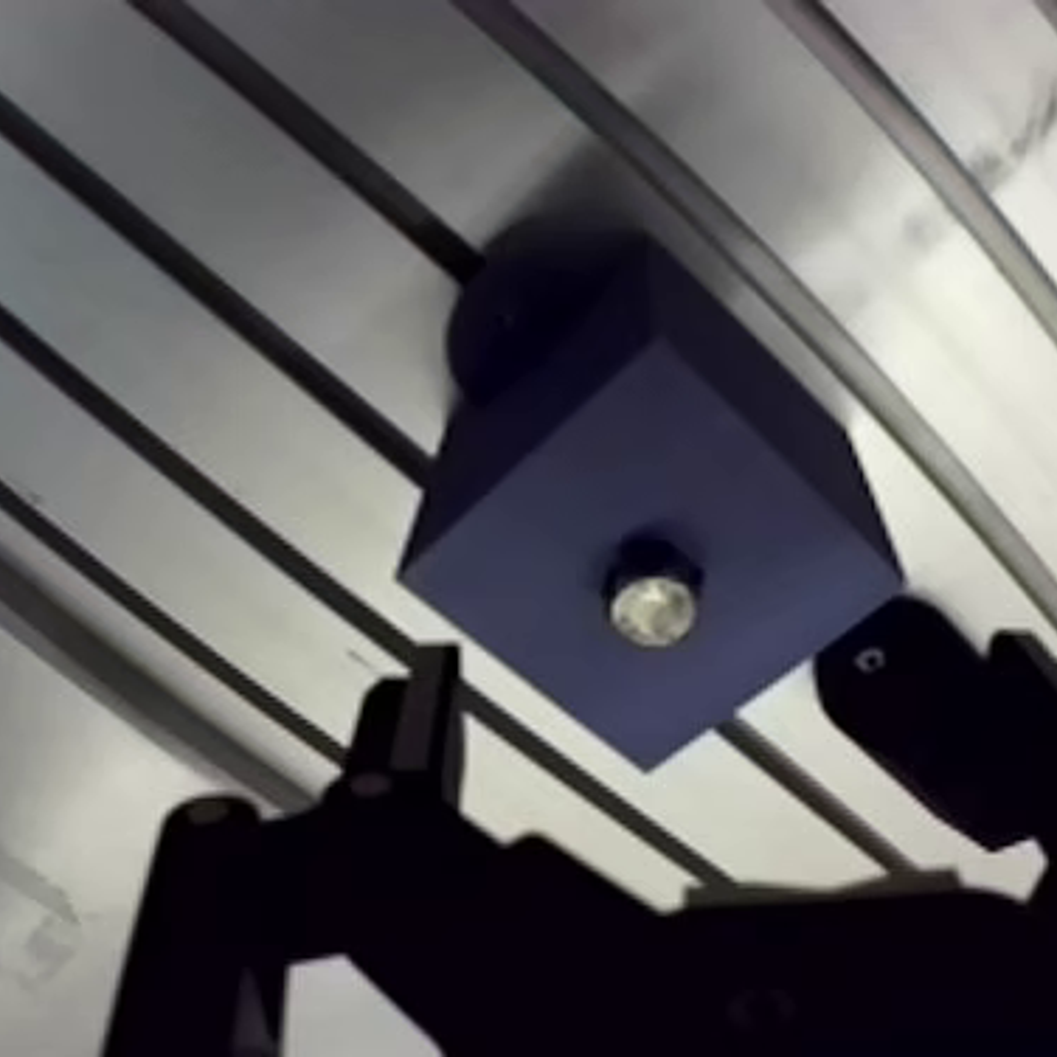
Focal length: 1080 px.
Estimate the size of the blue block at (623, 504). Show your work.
Physical span ≈ 10.8 cm
Edges: (453, 334), (787, 668)
Apparent span = √((787 - 453)² + (668 - 334)²) = 472 px
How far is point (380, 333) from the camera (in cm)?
26.4
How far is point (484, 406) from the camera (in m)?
0.256
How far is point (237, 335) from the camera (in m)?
0.267
